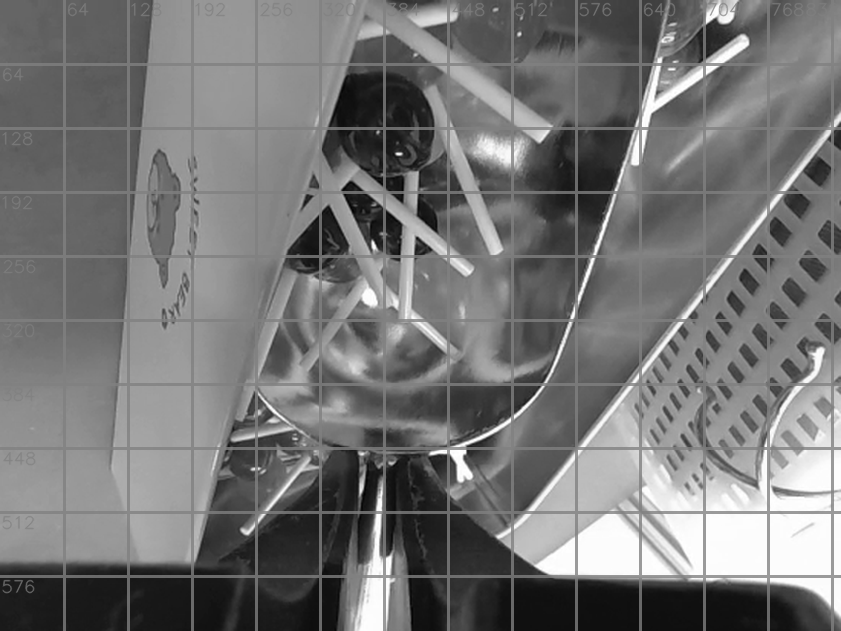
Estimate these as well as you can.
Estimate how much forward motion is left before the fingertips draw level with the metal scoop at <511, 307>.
0.2 inches
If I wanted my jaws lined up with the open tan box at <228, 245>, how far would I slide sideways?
0.6 inches left
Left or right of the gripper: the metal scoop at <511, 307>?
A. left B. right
B.
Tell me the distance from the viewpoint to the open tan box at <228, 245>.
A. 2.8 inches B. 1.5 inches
A.
